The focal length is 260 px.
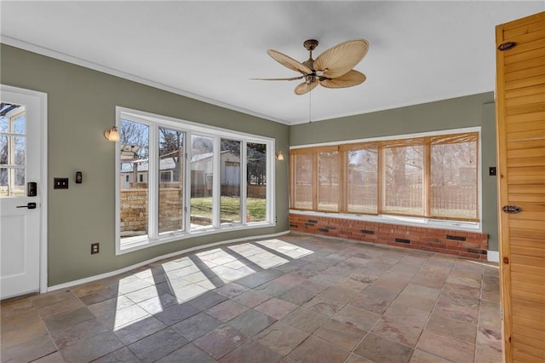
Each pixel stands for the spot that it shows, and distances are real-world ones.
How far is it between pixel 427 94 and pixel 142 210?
4.94m

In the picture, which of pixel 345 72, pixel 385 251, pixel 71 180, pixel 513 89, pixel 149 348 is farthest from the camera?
pixel 385 251

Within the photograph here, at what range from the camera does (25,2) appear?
2.17 m

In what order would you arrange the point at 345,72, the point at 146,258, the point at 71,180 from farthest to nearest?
the point at 146,258 → the point at 71,180 → the point at 345,72

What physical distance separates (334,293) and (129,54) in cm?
356

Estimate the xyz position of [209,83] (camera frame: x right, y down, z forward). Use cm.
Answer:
(-93, -146, 390)

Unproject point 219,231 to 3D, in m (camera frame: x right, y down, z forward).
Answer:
(-1.02, 0.96, 5.05)

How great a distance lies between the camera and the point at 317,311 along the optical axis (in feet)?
8.31

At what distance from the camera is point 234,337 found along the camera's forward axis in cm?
210

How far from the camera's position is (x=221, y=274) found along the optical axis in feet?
11.4

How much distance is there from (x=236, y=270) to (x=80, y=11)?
323cm

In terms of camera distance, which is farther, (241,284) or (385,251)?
(385,251)

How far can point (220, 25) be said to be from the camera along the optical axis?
8.02 feet

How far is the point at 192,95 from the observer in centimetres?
441

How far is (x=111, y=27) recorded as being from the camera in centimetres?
250

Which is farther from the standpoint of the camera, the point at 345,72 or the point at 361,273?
the point at 361,273

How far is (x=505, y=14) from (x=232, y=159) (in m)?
4.41

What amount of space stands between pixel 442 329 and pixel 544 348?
960 mm

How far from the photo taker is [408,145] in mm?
4836

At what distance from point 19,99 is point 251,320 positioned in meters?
3.29

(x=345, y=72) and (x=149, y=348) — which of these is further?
(x=345, y=72)

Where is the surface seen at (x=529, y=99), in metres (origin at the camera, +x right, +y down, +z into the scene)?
(1.40, -0.45, 1.43)

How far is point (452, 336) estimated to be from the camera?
2.14 metres
